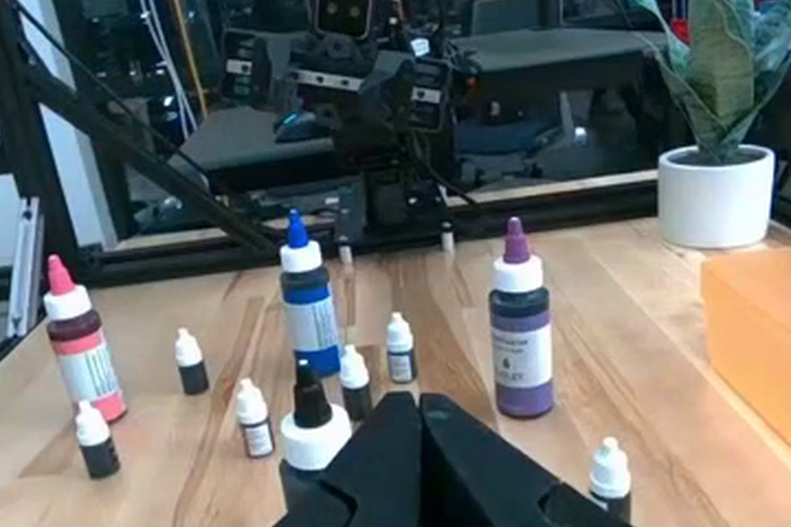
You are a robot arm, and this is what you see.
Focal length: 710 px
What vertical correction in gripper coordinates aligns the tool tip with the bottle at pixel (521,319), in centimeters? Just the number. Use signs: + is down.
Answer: 9.8
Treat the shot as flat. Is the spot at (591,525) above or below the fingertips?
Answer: below
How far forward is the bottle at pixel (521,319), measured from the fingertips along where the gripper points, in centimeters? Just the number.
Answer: 27.9
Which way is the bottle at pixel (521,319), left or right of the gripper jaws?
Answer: right
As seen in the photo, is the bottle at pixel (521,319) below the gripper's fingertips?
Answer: no
